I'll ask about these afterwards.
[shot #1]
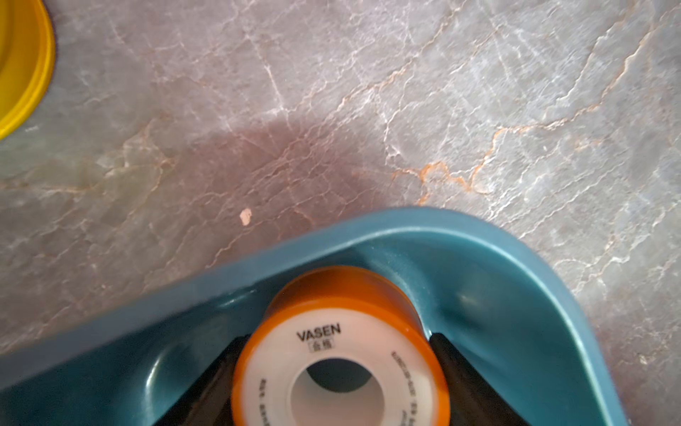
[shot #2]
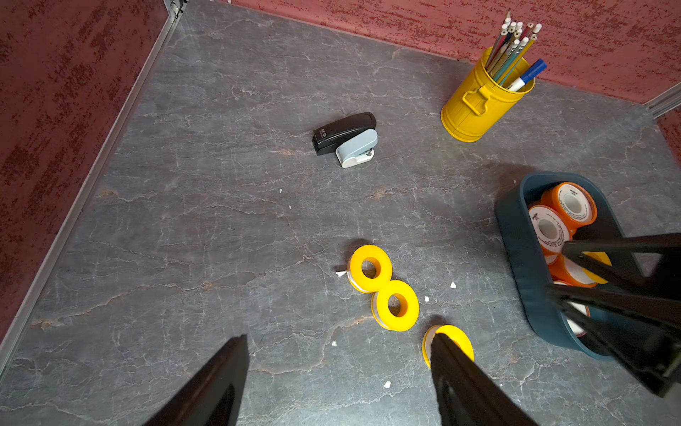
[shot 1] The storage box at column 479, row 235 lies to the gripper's right.
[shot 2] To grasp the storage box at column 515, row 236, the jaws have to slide right.
